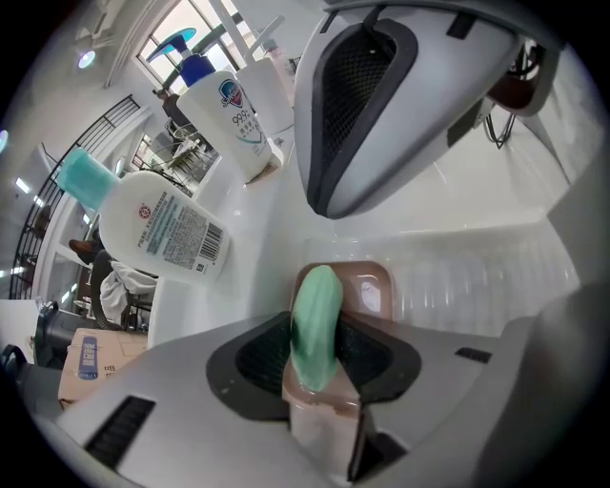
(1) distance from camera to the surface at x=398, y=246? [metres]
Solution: 0.120 m
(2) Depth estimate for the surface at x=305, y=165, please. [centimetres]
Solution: 7.3 cm
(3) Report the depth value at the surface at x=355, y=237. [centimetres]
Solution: 13.5 cm
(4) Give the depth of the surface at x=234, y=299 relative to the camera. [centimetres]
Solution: 9.9 cm
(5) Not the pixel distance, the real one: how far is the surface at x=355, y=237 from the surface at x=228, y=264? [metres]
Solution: 0.117 m
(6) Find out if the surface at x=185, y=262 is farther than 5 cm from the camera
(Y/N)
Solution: Y
